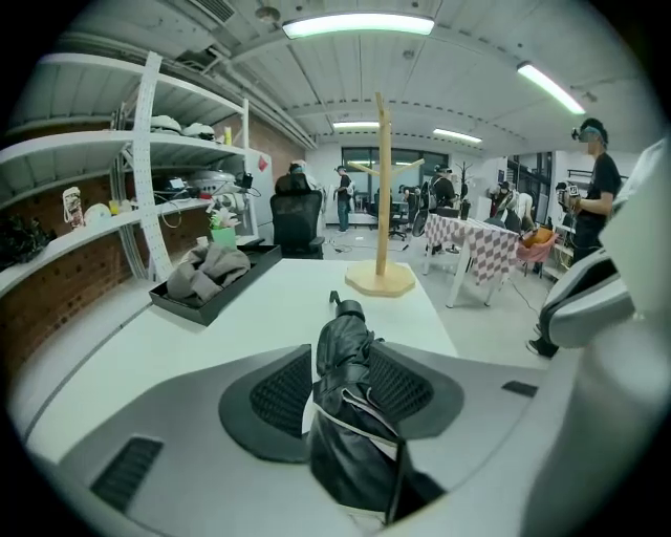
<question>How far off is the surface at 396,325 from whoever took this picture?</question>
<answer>I'd estimate 0.226 m.</answer>
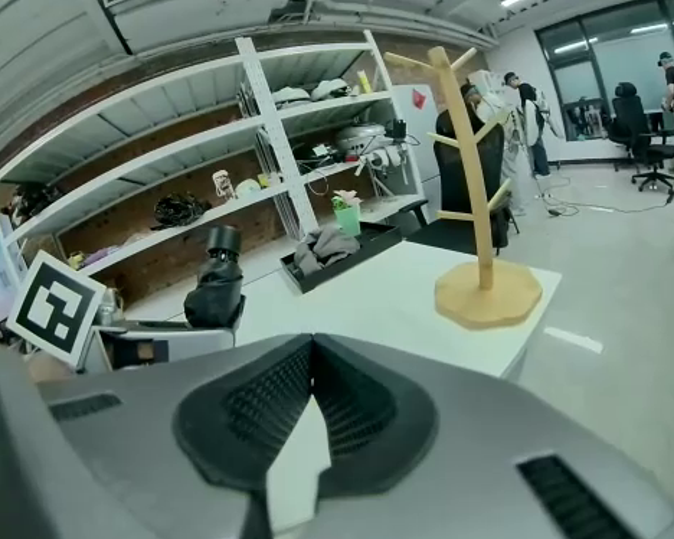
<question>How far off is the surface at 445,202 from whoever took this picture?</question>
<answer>I'd estimate 1.404 m.</answer>
